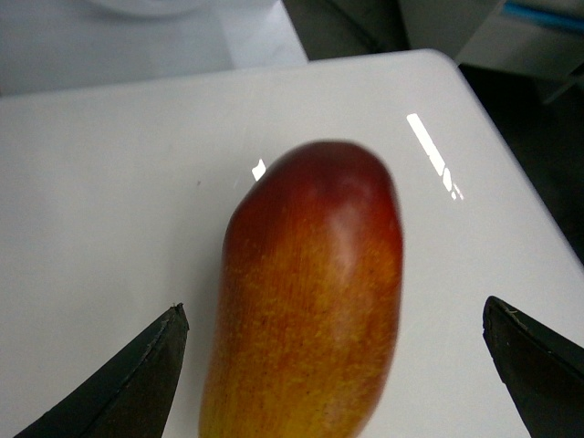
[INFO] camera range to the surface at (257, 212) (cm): 11.0
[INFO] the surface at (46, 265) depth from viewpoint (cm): 15.0
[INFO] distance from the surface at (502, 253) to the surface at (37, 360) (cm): 23.0
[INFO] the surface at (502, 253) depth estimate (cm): 21.0
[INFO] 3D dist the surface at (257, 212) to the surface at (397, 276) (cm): 4.6
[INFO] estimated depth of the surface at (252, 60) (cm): 24.5
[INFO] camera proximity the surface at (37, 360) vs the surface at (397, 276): surface at (397, 276)
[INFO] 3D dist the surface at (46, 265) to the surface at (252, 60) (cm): 17.5
